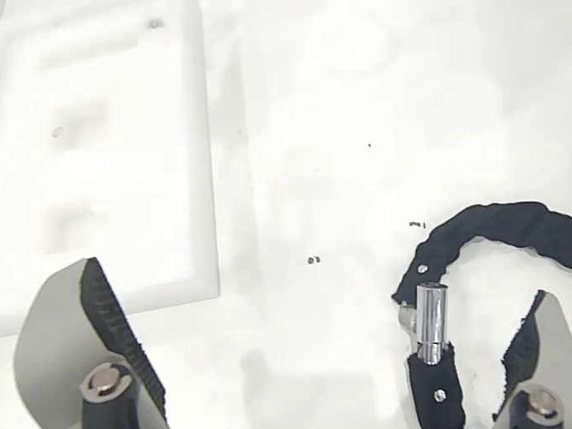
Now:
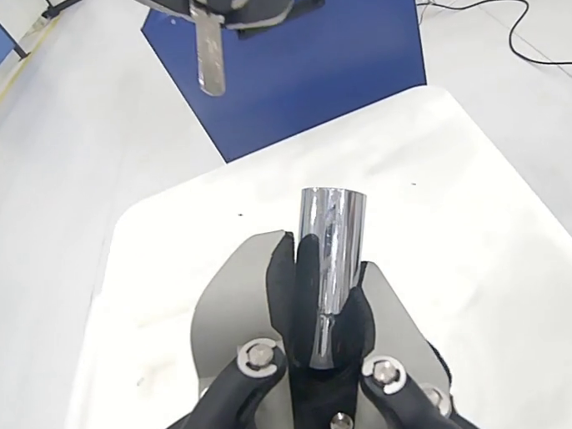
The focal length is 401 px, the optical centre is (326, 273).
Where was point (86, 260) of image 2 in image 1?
out of view
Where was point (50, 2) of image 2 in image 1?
out of view
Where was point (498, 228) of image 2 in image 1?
[533, 2]
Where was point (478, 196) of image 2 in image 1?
out of view
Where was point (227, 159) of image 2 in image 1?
out of view
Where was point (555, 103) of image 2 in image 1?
out of view
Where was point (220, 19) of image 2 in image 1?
out of view
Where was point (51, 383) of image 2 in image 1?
out of view
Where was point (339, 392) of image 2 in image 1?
moved
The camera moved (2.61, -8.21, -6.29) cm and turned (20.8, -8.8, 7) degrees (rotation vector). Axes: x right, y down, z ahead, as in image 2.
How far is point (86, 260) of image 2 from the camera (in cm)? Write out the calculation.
Match in image 1: out of view, so can't triangulate
Estimated depth ≈ 169.3 cm
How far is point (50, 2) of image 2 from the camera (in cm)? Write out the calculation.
Match in image 1: out of view, so can't triangulate
Estimated depth ≈ 483.3 cm
